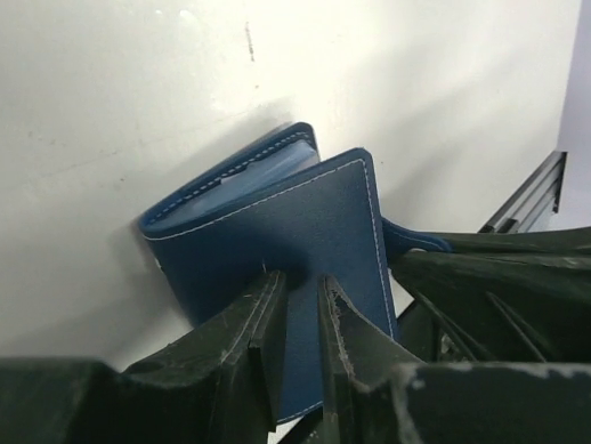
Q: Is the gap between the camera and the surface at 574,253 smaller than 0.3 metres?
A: yes
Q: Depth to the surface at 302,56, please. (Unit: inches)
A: 7.0 inches
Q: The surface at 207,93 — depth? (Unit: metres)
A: 0.147 metres
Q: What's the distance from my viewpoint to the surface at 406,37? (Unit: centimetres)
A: 23.0 centimetres
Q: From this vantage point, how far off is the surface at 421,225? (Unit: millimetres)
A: 303 millimetres
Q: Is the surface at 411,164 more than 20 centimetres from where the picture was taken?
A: yes
